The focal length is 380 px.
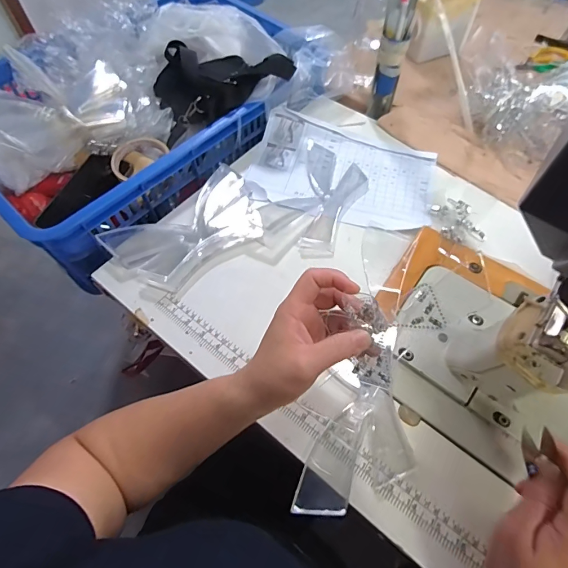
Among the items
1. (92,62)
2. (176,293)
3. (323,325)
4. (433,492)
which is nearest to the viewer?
(323,325)

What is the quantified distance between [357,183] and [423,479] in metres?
0.403

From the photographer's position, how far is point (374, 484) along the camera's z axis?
395mm

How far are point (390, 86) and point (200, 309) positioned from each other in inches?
19.23

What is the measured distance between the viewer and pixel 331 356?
0.957ft

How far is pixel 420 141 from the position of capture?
25.38 inches

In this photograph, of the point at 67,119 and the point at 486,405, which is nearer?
the point at 486,405

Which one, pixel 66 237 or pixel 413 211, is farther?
pixel 413 211

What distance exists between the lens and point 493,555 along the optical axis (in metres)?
0.290

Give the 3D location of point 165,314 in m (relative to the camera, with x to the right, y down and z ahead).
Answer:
(-0.149, 0.035, 0.482)

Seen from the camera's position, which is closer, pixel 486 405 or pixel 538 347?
pixel 538 347

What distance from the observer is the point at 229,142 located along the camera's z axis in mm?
631

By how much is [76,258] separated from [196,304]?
0.201 meters

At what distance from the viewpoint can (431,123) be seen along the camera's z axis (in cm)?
68.2

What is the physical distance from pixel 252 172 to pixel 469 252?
34.2cm

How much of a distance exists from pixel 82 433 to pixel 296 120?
54.3cm

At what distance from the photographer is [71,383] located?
3.752 feet

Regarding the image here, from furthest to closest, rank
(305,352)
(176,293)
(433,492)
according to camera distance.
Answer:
(176,293) > (433,492) > (305,352)

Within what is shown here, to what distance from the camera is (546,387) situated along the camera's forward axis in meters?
0.316

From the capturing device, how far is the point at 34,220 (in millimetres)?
552

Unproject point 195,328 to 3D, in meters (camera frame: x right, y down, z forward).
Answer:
(-0.108, 0.052, 0.472)

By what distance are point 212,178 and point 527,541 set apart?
52.5 cm

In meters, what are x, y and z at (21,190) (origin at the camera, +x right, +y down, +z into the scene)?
(-0.380, -0.137, 0.542)
